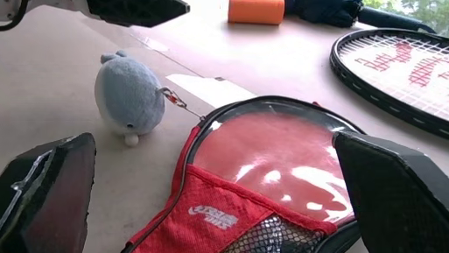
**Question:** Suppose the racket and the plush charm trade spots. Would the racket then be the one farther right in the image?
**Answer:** No

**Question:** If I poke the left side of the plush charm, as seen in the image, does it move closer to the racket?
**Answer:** Yes

